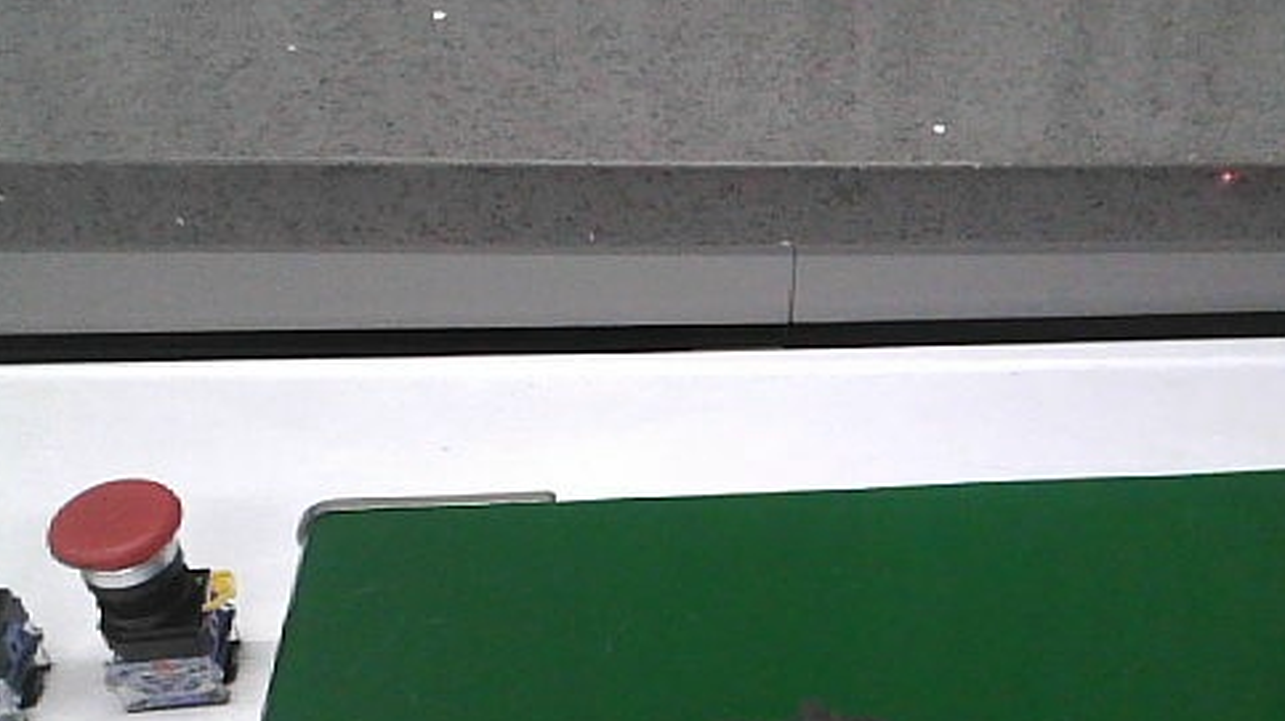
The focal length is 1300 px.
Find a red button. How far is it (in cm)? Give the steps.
Location: (115, 525)
Edge pixels: (51, 525), (179, 525)
Size in the image = 179 - 51 = 128 px
True size ≈ 3.7 cm
Distance = focal length * true size / size in the image = 1300 * 3.7 / 128 = 37.6 cm
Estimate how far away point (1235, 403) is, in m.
0.595
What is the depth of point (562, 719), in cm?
35.8
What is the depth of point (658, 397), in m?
0.581
